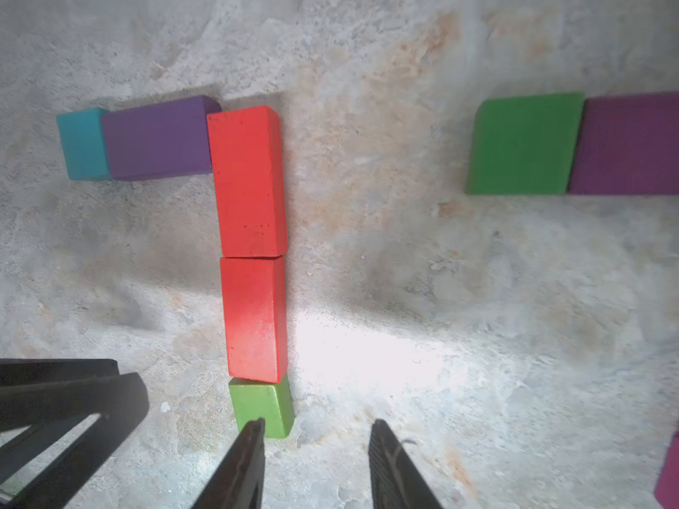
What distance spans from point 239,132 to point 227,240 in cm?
4.6

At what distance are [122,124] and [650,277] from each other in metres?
0.235

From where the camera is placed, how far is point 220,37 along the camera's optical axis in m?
0.138

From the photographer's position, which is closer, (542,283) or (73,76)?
(542,283)

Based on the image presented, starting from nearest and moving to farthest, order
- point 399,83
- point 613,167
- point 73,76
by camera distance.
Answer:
point 613,167, point 399,83, point 73,76

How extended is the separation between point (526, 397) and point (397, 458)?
94mm

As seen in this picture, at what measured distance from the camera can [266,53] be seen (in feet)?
0.444

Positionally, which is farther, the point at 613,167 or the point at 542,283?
the point at 542,283

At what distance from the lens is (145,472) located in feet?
0.636

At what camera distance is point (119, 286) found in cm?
17.2

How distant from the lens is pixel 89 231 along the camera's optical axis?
0.167 meters

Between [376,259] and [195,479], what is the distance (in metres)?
0.191

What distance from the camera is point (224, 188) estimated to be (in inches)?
5.12

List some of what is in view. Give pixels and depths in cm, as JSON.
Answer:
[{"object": "purple block", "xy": [158, 137], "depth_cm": 13.1}, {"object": "teal block", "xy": [80, 144], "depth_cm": 14.0}, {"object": "small green block", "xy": [261, 409], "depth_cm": 14.7}]

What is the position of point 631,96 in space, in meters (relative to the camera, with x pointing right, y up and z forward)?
(0.092, 0.046, 0.102)

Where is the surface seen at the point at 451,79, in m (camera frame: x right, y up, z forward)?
(0.045, 0.066, 0.123)

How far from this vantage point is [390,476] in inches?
2.68

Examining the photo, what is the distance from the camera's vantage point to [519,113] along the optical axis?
0.346ft
